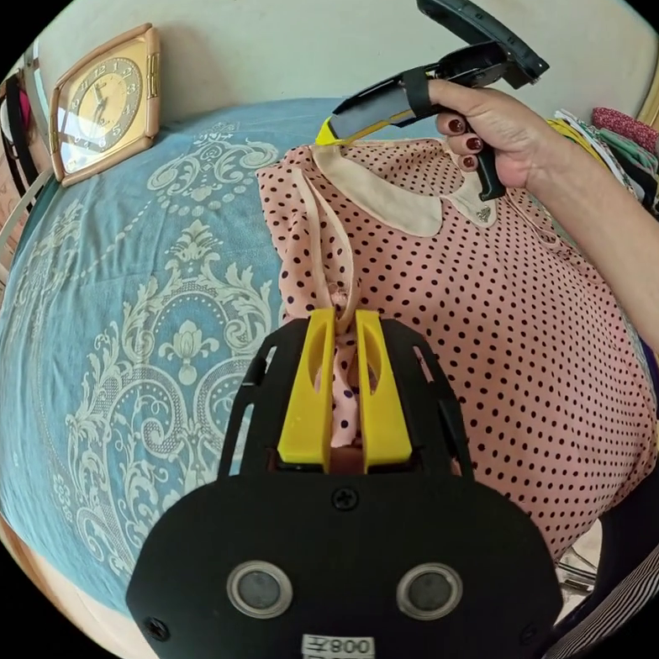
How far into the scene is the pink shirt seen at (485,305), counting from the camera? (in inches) Around 8.4 inches
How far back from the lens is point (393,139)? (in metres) Around 0.322 metres
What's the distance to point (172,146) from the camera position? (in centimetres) Around 33.6 centimetres
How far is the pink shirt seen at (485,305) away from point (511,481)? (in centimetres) Around 17.9 centimetres
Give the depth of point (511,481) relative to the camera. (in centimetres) Around 15.2 centimetres
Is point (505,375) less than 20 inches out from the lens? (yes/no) Yes
